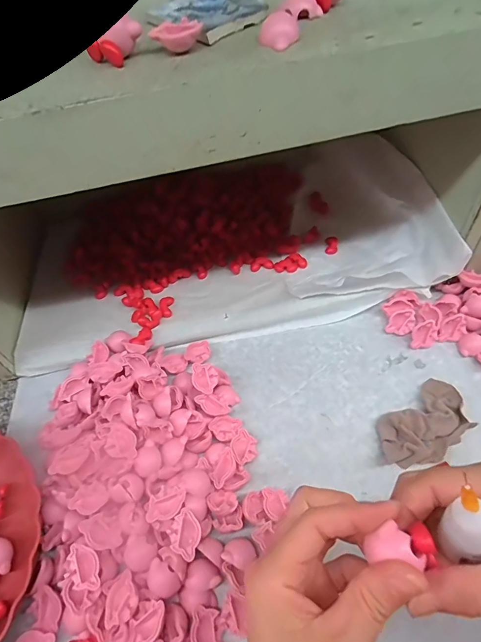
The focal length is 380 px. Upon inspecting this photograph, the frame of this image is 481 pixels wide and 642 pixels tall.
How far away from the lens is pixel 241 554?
12.71 inches

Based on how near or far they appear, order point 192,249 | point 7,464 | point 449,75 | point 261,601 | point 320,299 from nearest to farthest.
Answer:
point 261,601, point 449,75, point 7,464, point 320,299, point 192,249

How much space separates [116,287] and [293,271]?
242 mm

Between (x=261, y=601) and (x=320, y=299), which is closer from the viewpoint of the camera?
(x=261, y=601)

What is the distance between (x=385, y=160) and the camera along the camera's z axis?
52.5cm

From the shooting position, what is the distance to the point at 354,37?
0.270 metres

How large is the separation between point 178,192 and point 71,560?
18.36 inches

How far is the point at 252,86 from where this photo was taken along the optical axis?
262 mm

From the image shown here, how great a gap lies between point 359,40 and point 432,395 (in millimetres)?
332

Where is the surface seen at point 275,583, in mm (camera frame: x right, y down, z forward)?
(17, 127, 182)

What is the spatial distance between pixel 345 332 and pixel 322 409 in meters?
0.111

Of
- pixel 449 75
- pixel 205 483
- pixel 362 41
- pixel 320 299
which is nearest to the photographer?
pixel 362 41

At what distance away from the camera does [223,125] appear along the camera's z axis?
0.280 meters

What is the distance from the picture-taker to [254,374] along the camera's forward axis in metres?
0.451

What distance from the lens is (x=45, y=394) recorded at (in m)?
0.458

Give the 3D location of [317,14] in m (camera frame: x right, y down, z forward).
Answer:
(0.060, -0.239, 0.294)

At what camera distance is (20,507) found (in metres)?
0.383

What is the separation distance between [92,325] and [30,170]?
0.815ft

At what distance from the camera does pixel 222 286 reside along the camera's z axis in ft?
1.674

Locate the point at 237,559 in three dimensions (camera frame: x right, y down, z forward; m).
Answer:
(-0.002, 0.202, 0.319)

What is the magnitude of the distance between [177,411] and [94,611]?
0.583ft

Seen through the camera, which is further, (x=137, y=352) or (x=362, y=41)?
(x=137, y=352)

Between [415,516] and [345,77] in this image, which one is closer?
[415,516]
